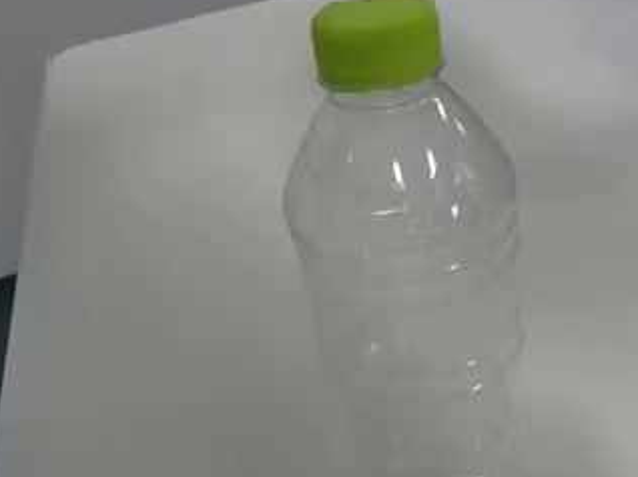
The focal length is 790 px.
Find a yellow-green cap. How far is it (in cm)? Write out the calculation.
Location: (378, 43)
Edges: (314, 50), (438, 34)
Size in pixels = √((438 − 314)² + (50 − 34)²) = 125 px
Actual size ≈ 2.9 cm
Depth = focal length × actual size / size in pixels = 790 × 2.9 / 125 = 18.3 cm
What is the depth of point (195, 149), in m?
0.622
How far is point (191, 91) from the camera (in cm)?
72.1
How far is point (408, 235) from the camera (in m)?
0.195
